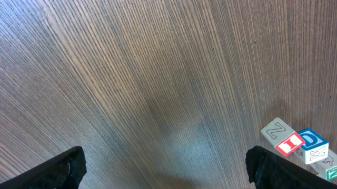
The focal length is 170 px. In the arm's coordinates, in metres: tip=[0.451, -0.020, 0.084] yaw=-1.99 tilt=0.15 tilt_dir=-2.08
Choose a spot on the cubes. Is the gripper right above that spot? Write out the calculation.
Cubes: at (289, 141)
Where the gripper would land: (155, 86)
Offset right in the image ≈ 0.156 m
Offset up in the image ≈ -0.067 m
Image right, in the arm's axes = (cos(yaw), sin(yaw)) = (cos(-1.99), sin(-1.99)) = (-0.407, -0.913)
Image up, in the arm's axes = (-sin(yaw), cos(yaw)) = (0.913, -0.407)
Move = offset right × image right + offset up × image up = 0.156 × (-0.407, -0.913) + (-0.067) × (0.913, -0.407) = (-0.125, -0.115) m
New position = tip + move = (0.451, -0.020) + (-0.125, -0.115) = (0.326, -0.135) m
Distance to move = √((-0.125)² + (-0.115)²) = 0.170 m
Lined up (within 0.02 m)? 0.170 ≥ 0.02, so no
